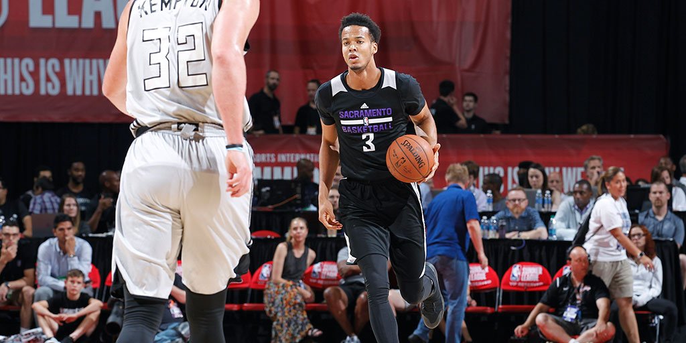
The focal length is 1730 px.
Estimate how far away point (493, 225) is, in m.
19.641
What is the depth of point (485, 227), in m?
19.711
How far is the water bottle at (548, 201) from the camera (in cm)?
2204.7
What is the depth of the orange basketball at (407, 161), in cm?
1014.1
